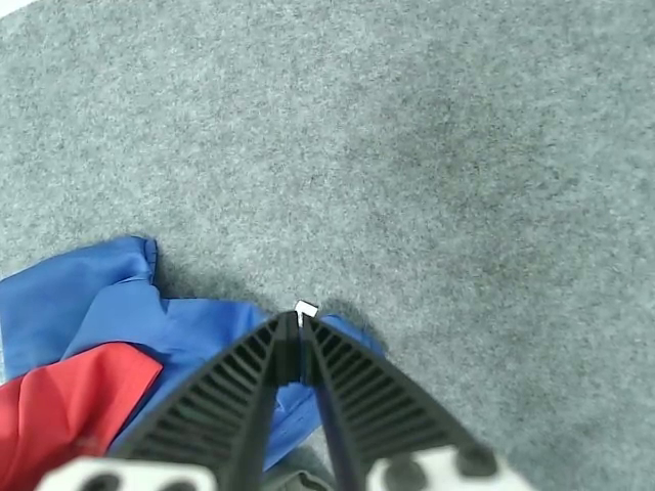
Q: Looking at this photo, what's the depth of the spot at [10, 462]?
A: 221 millimeters from the camera.
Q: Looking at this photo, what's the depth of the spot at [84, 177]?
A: It's about 319 millimeters away.
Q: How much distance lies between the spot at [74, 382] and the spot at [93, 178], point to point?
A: ~139 millimeters
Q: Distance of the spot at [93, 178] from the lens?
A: The camera is 318 millimeters from the spot at [93, 178].
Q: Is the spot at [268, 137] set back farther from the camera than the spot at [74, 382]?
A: yes
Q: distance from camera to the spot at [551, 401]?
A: Looks like 263 millimeters.
